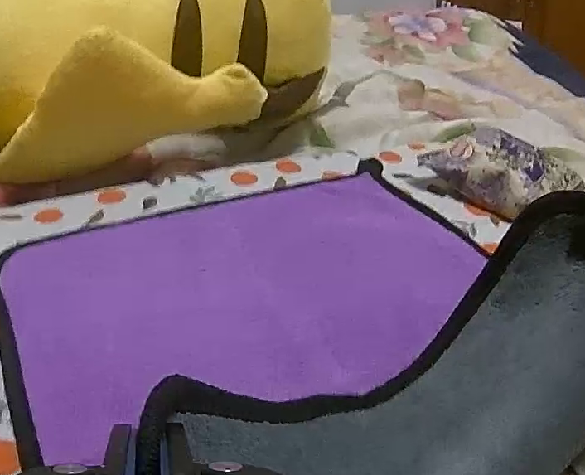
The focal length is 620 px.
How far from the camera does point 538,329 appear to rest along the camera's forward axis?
246 mm

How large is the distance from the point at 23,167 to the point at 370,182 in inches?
10.73

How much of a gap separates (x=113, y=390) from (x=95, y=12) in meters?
0.335

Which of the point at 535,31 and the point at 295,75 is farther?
the point at 535,31

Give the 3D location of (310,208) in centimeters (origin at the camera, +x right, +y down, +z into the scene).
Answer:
(1.3, -2.0, 43.1)

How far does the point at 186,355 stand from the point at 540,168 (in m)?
0.329

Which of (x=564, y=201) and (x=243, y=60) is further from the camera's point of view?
(x=243, y=60)

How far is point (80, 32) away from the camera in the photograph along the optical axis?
1.496ft

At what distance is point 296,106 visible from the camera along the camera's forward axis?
1.908 ft

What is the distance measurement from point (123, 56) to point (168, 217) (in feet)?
0.398

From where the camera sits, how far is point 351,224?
0.415m

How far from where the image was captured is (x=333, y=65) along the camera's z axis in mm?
819

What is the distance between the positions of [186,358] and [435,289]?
0.152m

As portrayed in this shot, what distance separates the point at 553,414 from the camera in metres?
0.225

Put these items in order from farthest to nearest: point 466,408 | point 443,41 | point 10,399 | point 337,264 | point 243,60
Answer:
point 443,41, point 243,60, point 337,264, point 10,399, point 466,408

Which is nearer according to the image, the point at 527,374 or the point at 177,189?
the point at 527,374

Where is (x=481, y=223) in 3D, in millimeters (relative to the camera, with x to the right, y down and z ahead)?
(140, -12, 438)

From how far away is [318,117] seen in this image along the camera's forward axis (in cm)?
65.3

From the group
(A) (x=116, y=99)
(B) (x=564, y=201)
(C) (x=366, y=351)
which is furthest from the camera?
(A) (x=116, y=99)

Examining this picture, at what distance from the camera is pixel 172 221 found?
0.404 meters

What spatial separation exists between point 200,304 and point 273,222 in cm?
10.3

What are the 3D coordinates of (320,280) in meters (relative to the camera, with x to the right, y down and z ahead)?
(0.016, 0.024, 0.352)

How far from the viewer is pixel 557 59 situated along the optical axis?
3.175 feet
